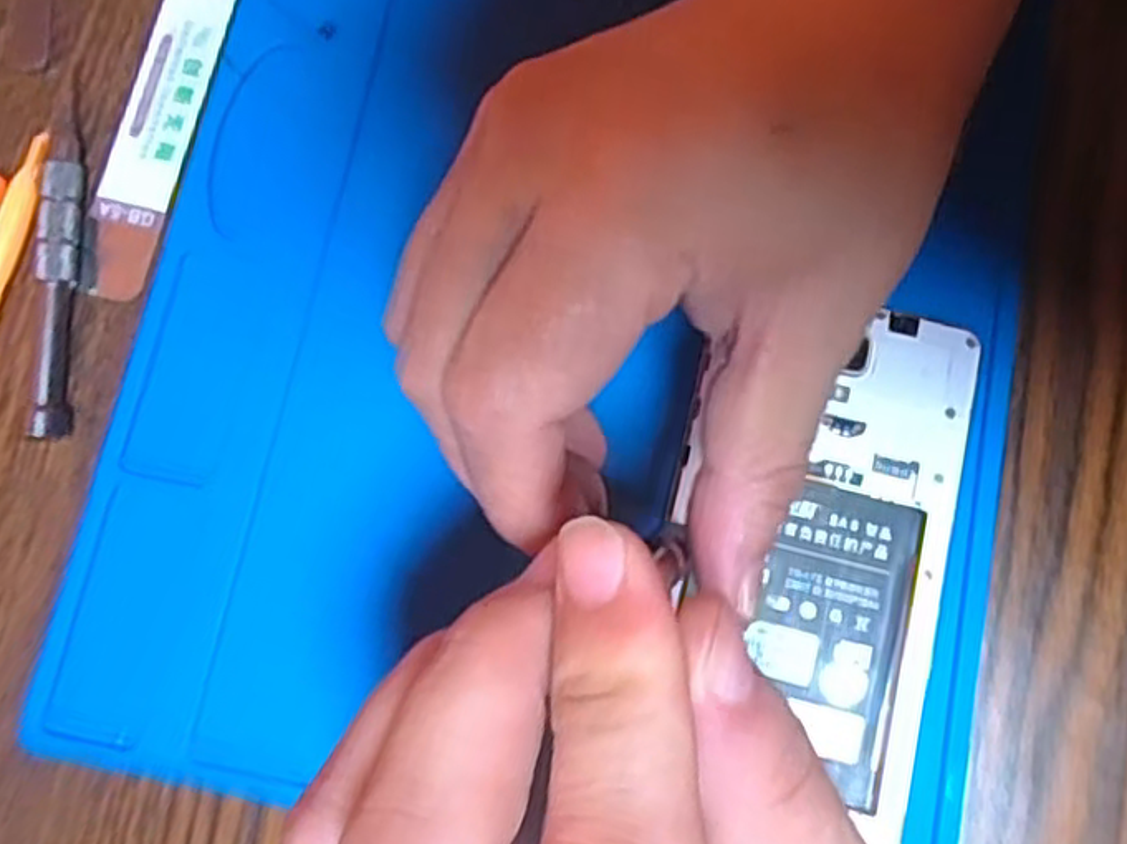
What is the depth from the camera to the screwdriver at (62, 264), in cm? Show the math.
Edge pixels: (69, 87), (46, 441)
Physical size across the view ~ 9.5 cm
Apparent size = sqrt((69 - 46)**2 + (441 - 87)**2) = 355 px
Focal length ~ 980 px
Distance from the camera = focal length * physical size / apparent size = 980 * 9.5 / 355 = 26.2 cm
